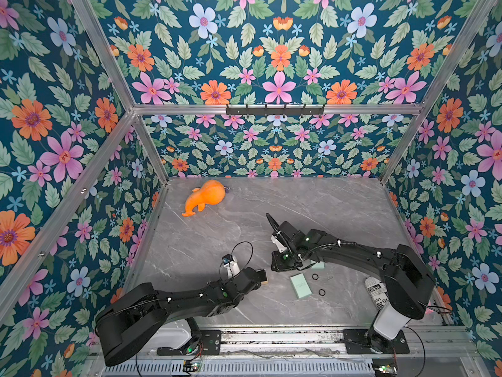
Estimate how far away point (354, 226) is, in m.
1.046
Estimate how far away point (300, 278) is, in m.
0.869
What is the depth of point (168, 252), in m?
0.970
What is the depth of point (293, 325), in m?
0.805
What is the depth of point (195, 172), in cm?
123.9
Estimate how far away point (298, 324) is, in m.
0.804
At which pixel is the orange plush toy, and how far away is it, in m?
(212, 192), 1.083 m
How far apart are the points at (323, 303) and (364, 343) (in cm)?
16.9
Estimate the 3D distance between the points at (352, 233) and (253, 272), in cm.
54.2
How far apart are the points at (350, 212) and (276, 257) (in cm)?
51.5
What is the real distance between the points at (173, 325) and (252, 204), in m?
0.643
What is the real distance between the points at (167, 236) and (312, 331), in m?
0.698
